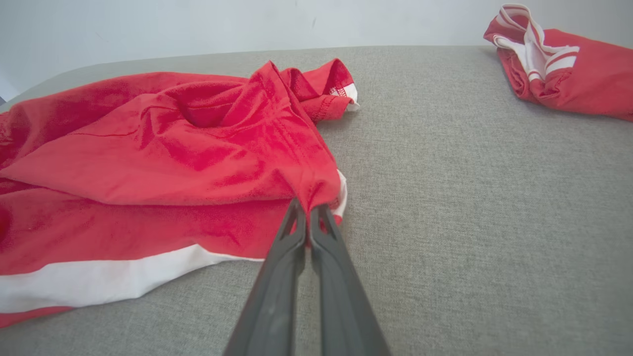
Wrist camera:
distance camera point (452, 125)
Use meters.
0.202
I need the actual distance from point (475, 273) to point (102, 257), not the on-screen one. Use meters.
0.224
Tell me the distance from the viewpoint to point (248, 270). Use meters.
0.141
Tell me how far into the scene point (204, 302) sits, measured from the camera. Use meters.
0.135
Where along the depth axis is point (53, 29), counting from the camera (meters)?
0.585
Work out how far point (102, 257) is from the camera's viewpoint. Use meters.
0.153
What's the as-the-crow-flies distance from point (547, 238) to point (204, 302) (meters)?
0.199
